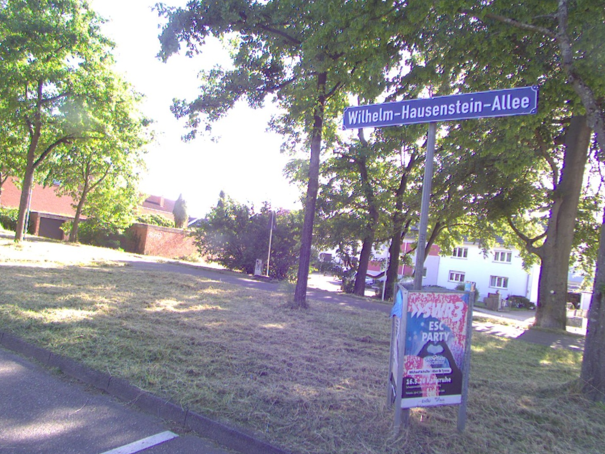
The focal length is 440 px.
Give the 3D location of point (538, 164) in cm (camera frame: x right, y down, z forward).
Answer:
(394, -99, 773)

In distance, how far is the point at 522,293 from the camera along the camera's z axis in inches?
1819

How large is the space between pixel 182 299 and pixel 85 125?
10.1m

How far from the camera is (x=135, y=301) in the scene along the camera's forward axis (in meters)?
7.90

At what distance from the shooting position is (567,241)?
14.8 metres

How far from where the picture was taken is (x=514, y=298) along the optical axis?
44.1 meters

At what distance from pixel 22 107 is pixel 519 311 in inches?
1614

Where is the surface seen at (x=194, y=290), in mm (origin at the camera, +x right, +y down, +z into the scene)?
(-2866, 1628, 11317)

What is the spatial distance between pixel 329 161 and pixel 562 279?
14.0 m

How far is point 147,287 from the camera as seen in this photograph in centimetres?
1054

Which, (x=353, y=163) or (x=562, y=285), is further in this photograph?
(x=353, y=163)

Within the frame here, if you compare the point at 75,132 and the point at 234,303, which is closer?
the point at 234,303

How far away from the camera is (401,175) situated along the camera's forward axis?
25.8 m

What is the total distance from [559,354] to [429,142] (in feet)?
26.6

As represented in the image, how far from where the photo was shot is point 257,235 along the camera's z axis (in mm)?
22848

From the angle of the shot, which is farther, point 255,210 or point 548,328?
point 255,210

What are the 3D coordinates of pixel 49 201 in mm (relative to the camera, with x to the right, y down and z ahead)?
(-26287, -2558, 43397)

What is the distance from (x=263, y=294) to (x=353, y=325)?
4821 millimetres

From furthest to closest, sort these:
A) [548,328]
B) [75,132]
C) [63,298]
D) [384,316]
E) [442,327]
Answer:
1. [75,132]
2. [548,328]
3. [384,316]
4. [63,298]
5. [442,327]

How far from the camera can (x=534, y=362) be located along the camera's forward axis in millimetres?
7936

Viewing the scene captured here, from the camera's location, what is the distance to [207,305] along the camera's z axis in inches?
342

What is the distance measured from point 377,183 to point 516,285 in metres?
27.4

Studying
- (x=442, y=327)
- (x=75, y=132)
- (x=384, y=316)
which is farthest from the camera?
(x=75, y=132)
